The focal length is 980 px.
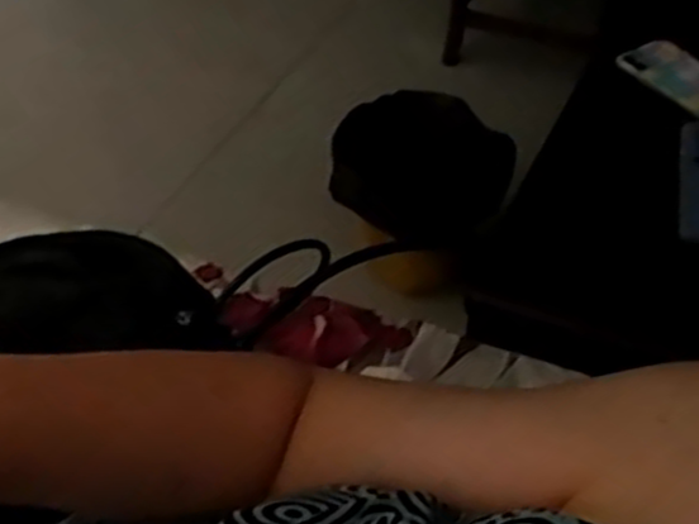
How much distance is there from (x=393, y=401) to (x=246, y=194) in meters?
1.092

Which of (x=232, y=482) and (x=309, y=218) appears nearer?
(x=232, y=482)

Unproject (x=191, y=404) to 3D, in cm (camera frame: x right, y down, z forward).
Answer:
(-6.2, 5.6, 38.3)

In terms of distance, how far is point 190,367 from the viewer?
402 millimetres

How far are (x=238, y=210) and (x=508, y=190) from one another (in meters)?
0.402

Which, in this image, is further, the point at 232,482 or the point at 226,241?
the point at 226,241

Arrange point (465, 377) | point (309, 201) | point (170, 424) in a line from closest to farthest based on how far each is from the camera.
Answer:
point (170, 424)
point (465, 377)
point (309, 201)

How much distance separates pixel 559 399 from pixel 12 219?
63.7 centimetres

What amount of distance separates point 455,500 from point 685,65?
2.548 ft

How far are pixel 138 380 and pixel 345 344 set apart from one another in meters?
0.350

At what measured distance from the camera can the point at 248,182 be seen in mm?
1448

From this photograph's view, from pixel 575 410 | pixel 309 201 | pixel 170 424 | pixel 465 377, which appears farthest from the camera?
pixel 309 201

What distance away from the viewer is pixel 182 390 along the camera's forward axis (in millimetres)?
386

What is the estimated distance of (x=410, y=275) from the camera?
57.26 inches

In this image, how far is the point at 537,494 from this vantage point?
0.305 m

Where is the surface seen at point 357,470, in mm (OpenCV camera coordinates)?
(3, 76, 359)

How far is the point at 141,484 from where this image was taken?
376mm

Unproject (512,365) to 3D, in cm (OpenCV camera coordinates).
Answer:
(12.0, 7.6, 71.9)

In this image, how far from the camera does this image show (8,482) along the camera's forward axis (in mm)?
347

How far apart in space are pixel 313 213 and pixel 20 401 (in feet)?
3.563

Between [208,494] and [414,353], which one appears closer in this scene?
[208,494]

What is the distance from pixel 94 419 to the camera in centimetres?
35.5

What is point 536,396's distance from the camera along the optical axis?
1.135 feet
